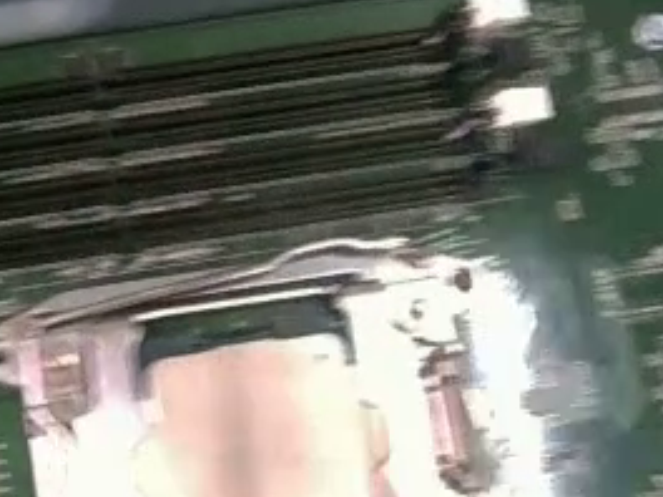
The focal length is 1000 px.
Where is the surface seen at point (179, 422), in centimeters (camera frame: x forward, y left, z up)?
(18.4, 2.8, -3.3)

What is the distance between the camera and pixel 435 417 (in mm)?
196

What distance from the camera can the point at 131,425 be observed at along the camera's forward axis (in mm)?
183

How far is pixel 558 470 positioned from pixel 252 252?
74 millimetres

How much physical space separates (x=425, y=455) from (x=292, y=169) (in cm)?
6.2

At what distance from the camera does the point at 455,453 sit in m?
0.20

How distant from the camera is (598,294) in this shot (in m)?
0.21

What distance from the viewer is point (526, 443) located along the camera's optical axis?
205 millimetres

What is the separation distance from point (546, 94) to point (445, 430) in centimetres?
7.5

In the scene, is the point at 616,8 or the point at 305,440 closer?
the point at 305,440

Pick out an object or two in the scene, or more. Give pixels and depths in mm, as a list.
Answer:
- socket (445,432): 196 mm
- silvery cover (76,395): 183 mm

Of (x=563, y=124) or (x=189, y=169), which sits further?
(x=563, y=124)

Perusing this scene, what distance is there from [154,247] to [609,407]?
96 millimetres

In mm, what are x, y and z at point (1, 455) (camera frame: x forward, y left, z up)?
(183, 63, -40)

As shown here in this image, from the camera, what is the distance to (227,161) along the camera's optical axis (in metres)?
0.20

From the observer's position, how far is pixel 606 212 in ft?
0.72

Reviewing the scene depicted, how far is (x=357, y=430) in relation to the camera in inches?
7.54

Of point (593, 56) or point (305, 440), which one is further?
point (593, 56)
